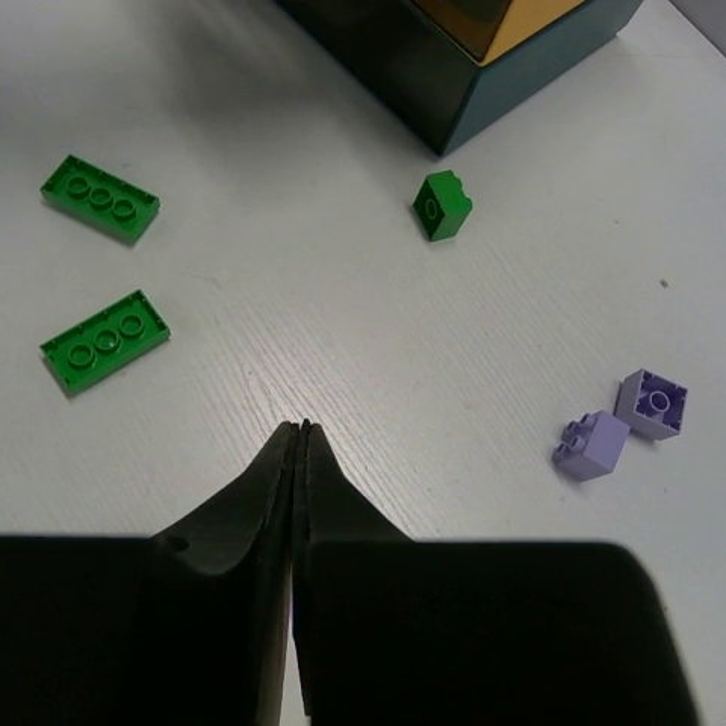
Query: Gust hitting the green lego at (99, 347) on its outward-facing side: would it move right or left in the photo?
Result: Right.
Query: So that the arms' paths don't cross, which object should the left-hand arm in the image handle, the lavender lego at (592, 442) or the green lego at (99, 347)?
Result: The green lego.
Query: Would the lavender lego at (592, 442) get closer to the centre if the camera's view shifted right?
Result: Yes.
